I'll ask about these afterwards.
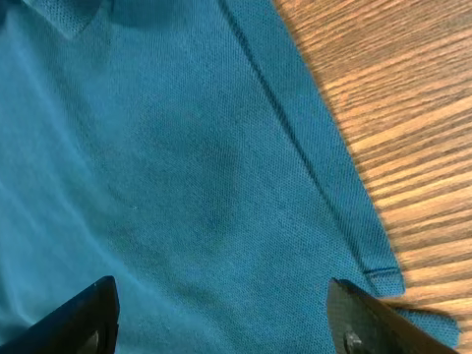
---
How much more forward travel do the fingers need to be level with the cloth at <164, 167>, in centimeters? 7.7 centimetres
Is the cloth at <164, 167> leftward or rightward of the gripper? left
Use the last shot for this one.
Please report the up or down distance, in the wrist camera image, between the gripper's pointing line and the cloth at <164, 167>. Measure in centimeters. 0.8 centimetres up
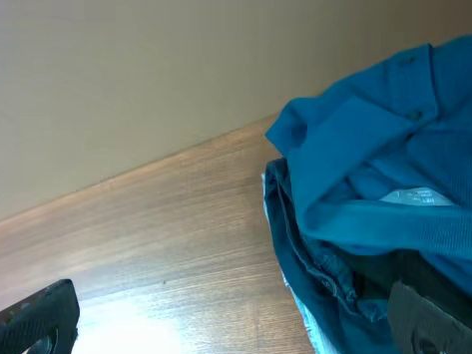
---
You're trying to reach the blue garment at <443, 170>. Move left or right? right
